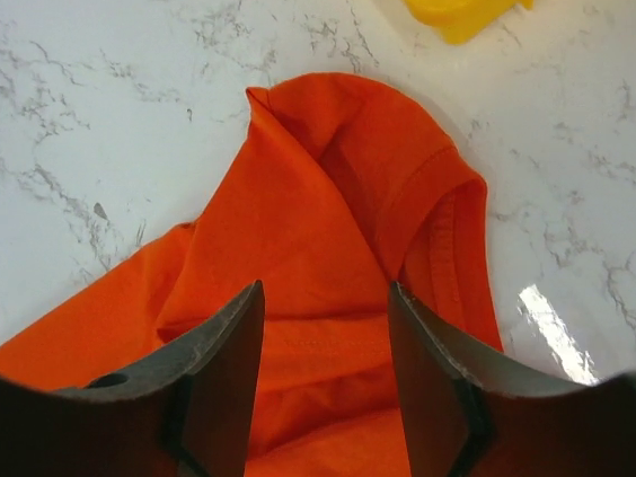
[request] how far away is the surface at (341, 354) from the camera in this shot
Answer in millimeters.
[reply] About 215 mm.
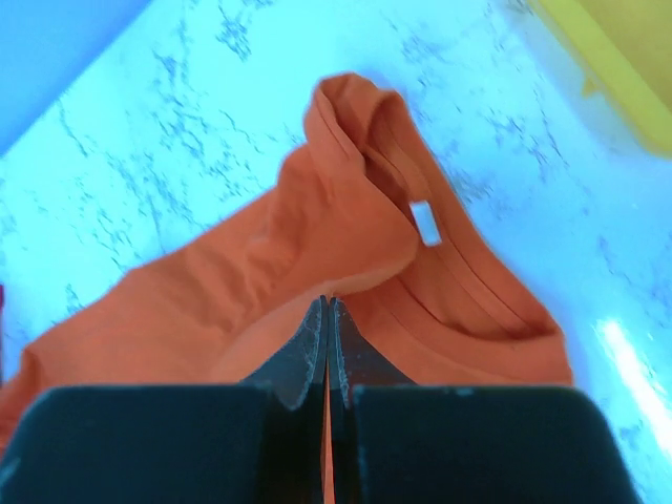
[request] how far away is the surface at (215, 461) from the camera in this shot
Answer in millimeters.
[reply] About 30 mm.
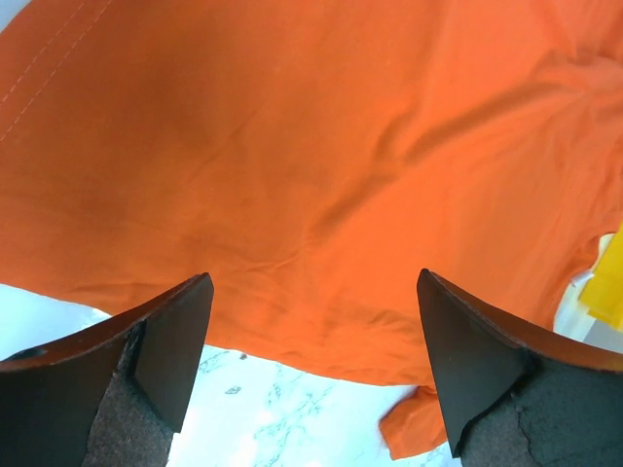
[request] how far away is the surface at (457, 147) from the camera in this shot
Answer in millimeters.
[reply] About 276 mm.
